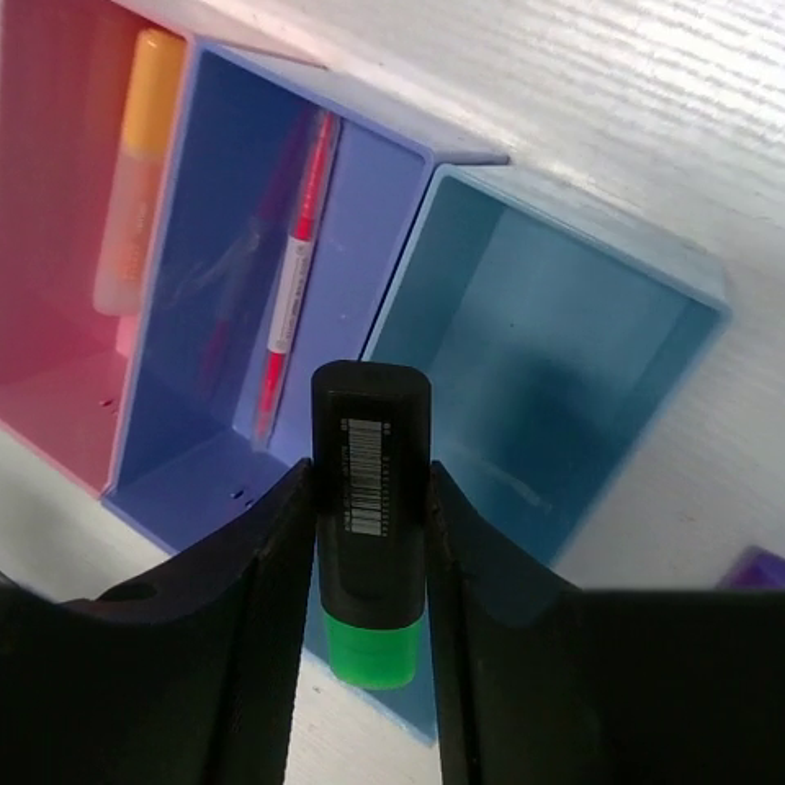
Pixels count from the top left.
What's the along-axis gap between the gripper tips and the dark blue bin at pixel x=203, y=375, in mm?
Approx. 86 millimetres.
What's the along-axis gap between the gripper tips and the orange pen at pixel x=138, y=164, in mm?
Approx. 147 millimetres.
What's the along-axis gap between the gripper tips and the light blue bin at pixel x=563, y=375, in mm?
Approx. 68 millimetres.
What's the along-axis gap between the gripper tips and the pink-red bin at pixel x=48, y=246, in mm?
Approx. 122 millimetres.
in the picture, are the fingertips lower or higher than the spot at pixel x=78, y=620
Higher.
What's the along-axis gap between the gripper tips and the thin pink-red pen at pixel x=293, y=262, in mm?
Approx. 116 millimetres.
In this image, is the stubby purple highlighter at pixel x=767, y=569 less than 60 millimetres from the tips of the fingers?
No.
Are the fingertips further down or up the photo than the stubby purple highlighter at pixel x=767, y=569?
Up.
